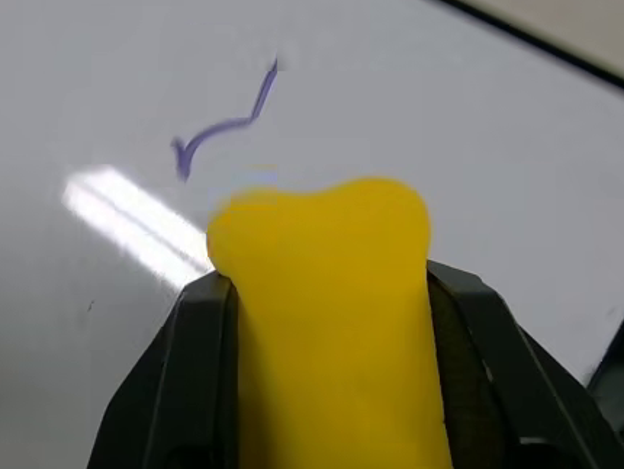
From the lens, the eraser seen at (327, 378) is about 3.3 inches away.
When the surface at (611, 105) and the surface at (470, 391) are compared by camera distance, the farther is the surface at (611, 105).
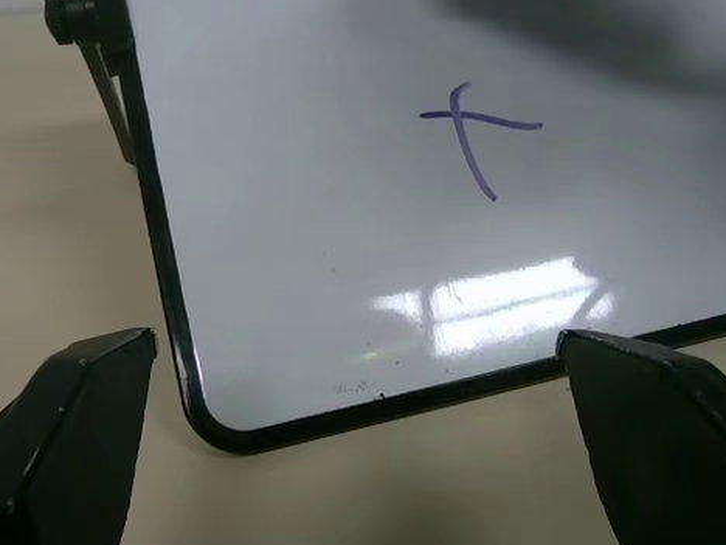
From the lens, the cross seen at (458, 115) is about 7.0 inches away.
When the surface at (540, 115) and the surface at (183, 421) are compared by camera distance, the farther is the surface at (540, 115).
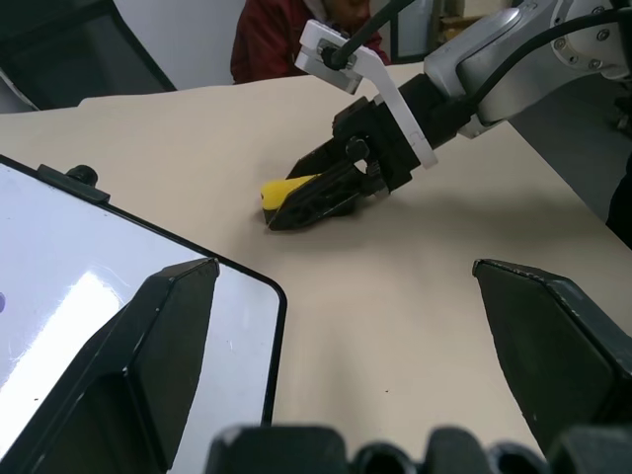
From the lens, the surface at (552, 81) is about 9.2 inches away.
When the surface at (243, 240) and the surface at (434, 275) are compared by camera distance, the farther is the surface at (243, 240).
